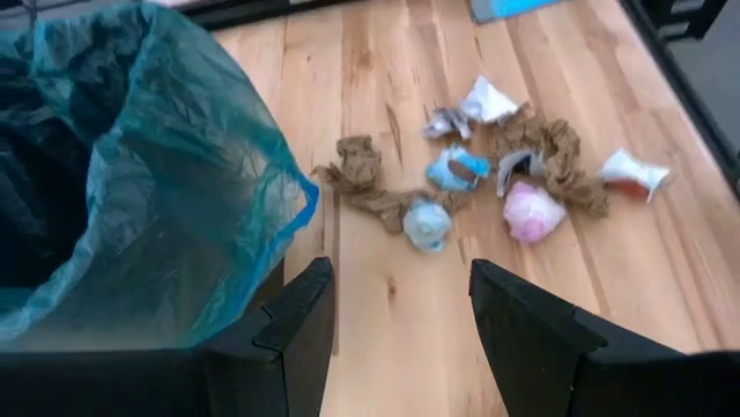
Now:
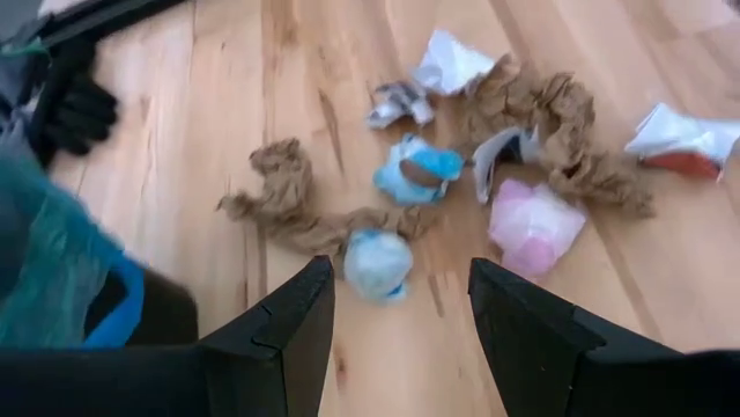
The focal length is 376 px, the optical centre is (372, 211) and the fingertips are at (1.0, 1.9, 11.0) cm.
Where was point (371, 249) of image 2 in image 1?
[426, 212]
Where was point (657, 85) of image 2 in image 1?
[622, 138]
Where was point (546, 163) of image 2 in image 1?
[546, 172]
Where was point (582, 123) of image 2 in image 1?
[571, 153]
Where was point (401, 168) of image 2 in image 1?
[449, 165]
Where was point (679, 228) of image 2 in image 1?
[621, 227]
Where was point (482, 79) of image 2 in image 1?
[510, 116]
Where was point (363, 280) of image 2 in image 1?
[417, 231]
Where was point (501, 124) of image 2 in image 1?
[518, 147]
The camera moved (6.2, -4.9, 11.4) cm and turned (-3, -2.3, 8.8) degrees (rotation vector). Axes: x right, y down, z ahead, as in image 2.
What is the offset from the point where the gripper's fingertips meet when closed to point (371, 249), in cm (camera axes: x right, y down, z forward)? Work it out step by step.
Same point in image 1: (426, 212)
Lens distortion: small
Corrected for the turn = (426, 212) rotated by (3, 2.3, -8.8) degrees = (440, 183)
Disparity in x = 440 - 371 = 69 px
Pixels from centre = 440 - 372 = 68 px
Depth = (focal length * move right - pixels from centre * move ahead) / disparity = (376 * 6.2 - 68 * 11.4) / 69 = (2331.2 - 775.2) / 69 = 1556 / 69 = 22.6 cm
Right of the camera = (x - centre x) * depth / focal length = (371 - 372) * 22.6 / 376 = -0.1 cm
Down from the camera = (y - centre y) * depth / focal length = (249 - 211) * 22.6 / 376 = 2.3 cm
Offset = (right, down, depth) - fingertips = (-0.1, 2.3, 22.6) - (1.0, 1.9, 11.0) = (-1.1, 0.4, 11.6) cm
If I closed now, would that point be between the fingertips? no
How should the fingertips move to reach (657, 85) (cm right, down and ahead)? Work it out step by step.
Same point in image 1: (622, 138)
Lens distortion: small
Corrected for the turn = (622, 138) rotated by (3, 2.3, -8.8) degrees = (632, 75)
Disparity in x = 632 - 657 = -25 px
Pixels from centre = 632 - 372 = 260 px
Depth = (focal length * move right - pixels from centre * move ahead) / disparity = (376 * 6.2 - 260 * 11.4) / (-25) = (2331.2 - 2964) / (-25) = -632.8 / (-25) = 25.3 cm
Right of the camera ≈ 19.5 cm
Down from the camera ≈ -8.6 cm
Offset = (right, down, depth) - fingertips = (19.5, -8.6, 25.3) - (1.0, 1.9, 11.0) = (18.5, -10.5, 14.3) cm
If I closed now, would that point be between the fingertips? no
